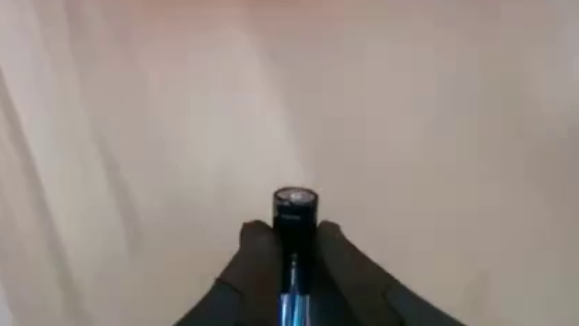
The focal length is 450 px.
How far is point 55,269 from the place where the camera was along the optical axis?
159mm

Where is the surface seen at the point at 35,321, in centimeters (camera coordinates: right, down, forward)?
(-9.1, 5.7, 15.6)

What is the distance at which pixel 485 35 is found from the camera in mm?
191

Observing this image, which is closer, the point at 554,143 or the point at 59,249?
the point at 59,249

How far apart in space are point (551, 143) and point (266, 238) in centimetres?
14.8

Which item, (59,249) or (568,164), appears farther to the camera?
(568,164)

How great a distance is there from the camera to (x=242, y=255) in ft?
0.272

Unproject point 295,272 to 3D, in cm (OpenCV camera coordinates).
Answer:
(0.1, 2.3, 9.6)

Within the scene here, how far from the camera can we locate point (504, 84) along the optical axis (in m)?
0.189

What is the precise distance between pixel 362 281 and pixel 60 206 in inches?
5.15

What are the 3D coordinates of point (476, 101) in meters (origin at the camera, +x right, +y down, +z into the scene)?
(0.074, -0.024, 0.187)

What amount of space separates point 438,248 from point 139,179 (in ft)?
0.382

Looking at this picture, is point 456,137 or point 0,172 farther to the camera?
point 456,137

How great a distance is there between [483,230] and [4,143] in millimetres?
185

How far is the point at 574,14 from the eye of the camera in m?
0.197

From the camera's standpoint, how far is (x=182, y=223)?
167 mm

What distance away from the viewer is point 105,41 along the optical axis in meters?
0.171

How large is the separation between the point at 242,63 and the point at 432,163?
8.3cm

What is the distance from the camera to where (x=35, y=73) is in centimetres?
16.6

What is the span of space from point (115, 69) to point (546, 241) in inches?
7.06

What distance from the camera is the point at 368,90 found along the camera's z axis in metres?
0.182
